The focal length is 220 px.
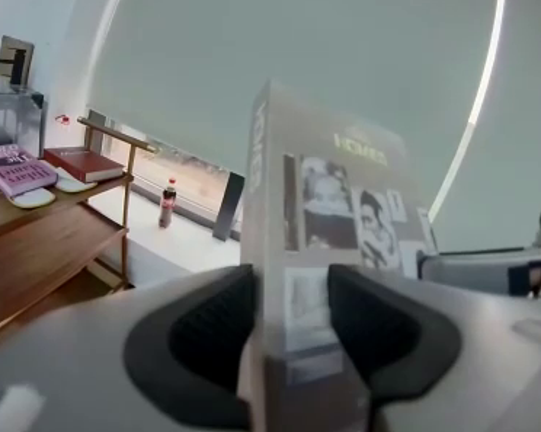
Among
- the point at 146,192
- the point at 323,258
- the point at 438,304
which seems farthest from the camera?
the point at 146,192

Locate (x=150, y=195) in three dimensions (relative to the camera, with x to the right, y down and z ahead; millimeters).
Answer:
(-636, -85, 1105)

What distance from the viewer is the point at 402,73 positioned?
598mm

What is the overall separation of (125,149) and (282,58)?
1.003m

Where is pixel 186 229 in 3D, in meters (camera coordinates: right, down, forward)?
(-0.397, 0.072, 1.044)

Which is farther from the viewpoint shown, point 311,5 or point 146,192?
point 146,192

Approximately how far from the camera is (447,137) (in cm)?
66.8

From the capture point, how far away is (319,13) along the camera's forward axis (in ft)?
1.815

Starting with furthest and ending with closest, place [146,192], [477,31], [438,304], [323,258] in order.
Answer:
[146,192]
[477,31]
[323,258]
[438,304]

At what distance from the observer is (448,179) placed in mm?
739

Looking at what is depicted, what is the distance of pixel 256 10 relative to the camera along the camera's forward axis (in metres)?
0.581

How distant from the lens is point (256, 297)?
10.6 cm

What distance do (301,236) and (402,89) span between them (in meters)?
0.828

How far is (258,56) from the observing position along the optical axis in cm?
65.7

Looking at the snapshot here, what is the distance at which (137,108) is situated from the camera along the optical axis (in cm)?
82.5

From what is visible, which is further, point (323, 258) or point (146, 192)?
point (146, 192)

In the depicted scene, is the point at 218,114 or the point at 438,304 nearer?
the point at 438,304

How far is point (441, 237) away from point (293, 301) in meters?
1.060

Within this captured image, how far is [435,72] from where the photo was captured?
1.866ft

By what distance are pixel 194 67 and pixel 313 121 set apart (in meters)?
0.845

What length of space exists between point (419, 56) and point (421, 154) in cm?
38.7

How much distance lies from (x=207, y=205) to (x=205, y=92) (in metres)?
0.596

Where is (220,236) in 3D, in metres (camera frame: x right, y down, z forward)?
(-0.235, 0.099, 1.052)
